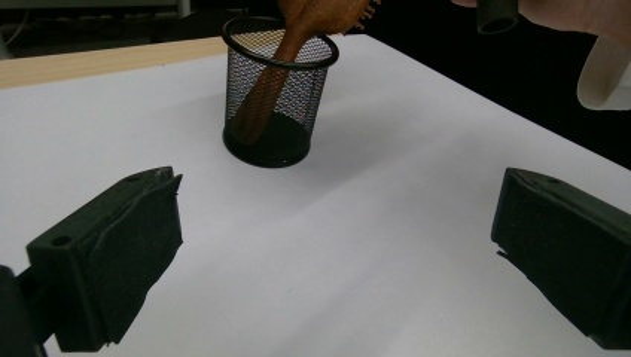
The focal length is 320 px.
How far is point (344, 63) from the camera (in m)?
0.490
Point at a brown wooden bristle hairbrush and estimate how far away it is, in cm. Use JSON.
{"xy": [316, 18], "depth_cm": 24.7}
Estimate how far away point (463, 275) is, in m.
0.245
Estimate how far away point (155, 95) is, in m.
0.324
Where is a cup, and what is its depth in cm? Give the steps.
Position in the image: (274, 87)
Opposite edges: (227, 80), (318, 108)
Span in the image = sqrt((318 - 227)**2 + (108 - 80)**2) = 95 px
Real span ~ 7.6 cm
Distance = focal length * real span / span in the image = 320 * 7.6 / 95 = 25.6 cm
